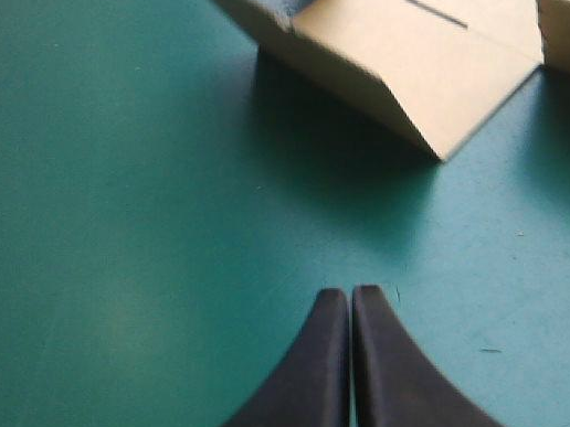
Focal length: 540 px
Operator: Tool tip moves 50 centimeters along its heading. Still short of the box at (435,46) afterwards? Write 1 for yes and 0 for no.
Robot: 0
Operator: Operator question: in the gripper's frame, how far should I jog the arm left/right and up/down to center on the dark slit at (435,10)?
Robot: Right: 7.2 centimeters, up: 4.8 centimeters
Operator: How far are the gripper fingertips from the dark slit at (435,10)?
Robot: 34.3 centimeters
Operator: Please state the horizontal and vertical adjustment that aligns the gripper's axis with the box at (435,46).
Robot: Right: 6.7 centimeters, up: 2.6 centimeters
